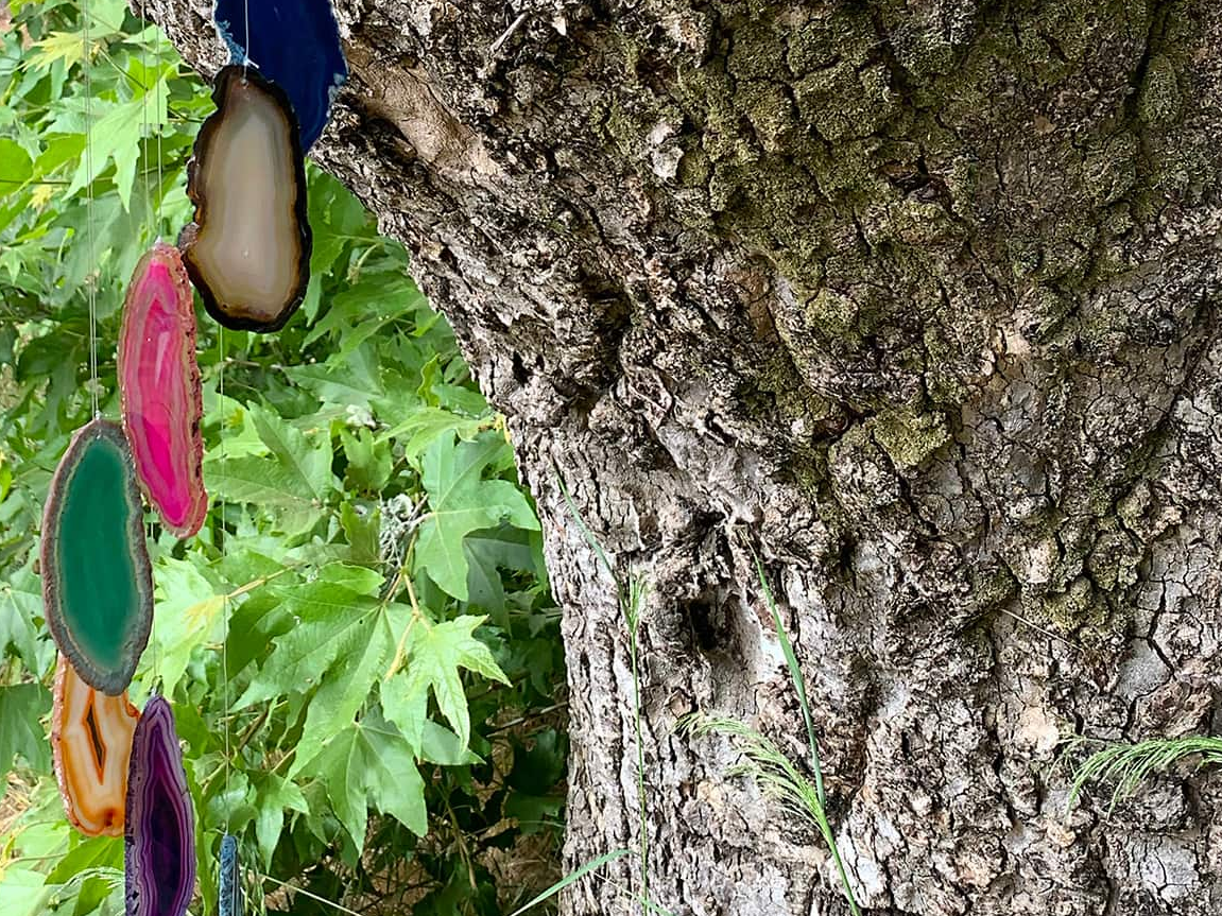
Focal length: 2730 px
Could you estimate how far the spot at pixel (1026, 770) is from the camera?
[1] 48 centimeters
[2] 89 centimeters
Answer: [2] 89 centimeters
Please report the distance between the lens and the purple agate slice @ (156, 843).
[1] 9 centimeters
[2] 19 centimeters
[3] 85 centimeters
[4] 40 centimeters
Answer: [3] 85 centimeters
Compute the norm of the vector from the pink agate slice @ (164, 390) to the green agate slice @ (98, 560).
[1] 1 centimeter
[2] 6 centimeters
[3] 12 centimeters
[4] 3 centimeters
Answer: [2] 6 centimeters
